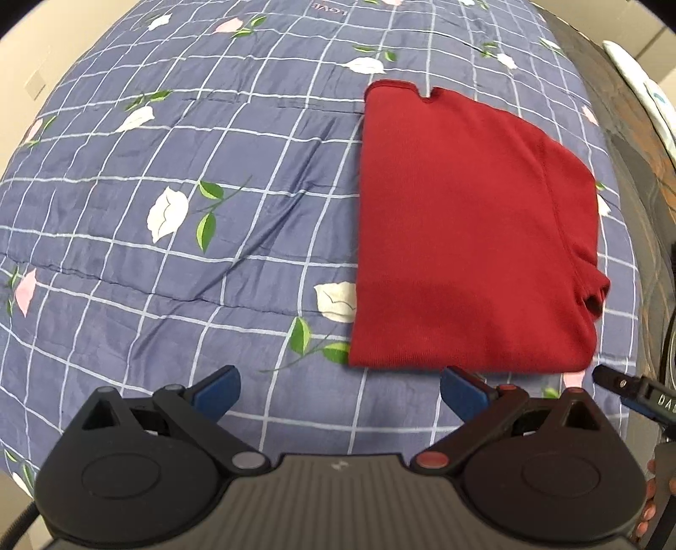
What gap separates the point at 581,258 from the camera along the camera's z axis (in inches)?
9.03

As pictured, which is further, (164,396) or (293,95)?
(293,95)

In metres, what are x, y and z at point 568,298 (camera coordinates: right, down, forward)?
(0.185, 0.003, 0.208)

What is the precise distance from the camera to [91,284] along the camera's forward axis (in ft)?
0.747

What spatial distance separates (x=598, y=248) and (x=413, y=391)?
294 millimetres

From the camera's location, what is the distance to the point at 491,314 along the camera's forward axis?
0.649 ft

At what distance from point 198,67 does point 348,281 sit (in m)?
0.334

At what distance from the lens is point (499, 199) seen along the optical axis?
0.218 meters

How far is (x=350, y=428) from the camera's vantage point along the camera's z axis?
223mm

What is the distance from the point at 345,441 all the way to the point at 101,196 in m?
0.331

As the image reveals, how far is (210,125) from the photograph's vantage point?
27.1 cm

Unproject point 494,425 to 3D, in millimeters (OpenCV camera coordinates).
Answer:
(41, 35, 71)

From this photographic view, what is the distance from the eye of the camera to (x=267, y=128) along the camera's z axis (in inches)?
10.97

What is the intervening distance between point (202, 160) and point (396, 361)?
0.247 m

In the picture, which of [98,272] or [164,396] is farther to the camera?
[98,272]

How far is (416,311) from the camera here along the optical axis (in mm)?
198

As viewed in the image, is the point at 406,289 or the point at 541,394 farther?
the point at 541,394

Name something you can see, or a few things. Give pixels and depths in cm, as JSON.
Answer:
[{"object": "bedspread", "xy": [211, 169], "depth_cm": 25.9}]
